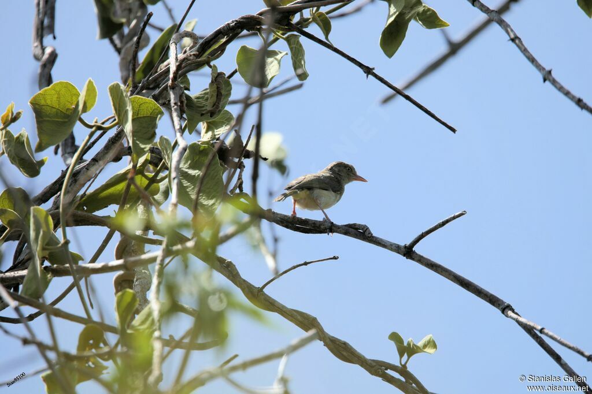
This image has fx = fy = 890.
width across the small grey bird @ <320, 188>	5.4 cm
